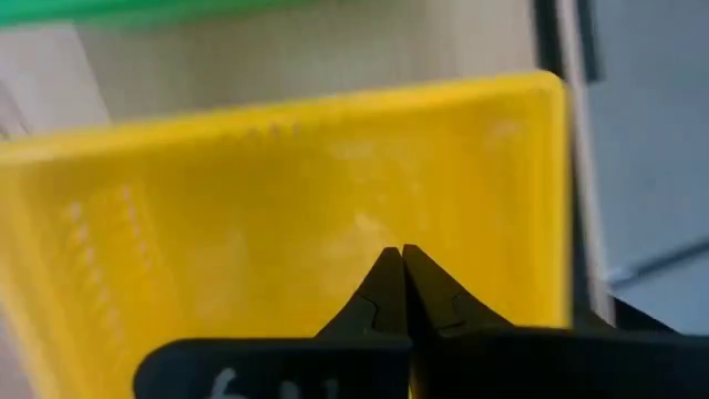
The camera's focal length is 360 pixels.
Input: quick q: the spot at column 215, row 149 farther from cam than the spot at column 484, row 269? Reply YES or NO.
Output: NO
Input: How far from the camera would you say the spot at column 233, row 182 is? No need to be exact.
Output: approximately 184 mm
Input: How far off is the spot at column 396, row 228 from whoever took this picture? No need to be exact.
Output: approximately 202 mm
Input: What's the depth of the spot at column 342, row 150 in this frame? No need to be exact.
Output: approximately 189 mm
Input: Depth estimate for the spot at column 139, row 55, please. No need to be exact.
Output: approximately 180 mm
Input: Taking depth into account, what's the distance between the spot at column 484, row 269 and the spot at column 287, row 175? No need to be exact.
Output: approximately 126 mm
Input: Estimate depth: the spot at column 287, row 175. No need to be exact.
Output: approximately 188 mm
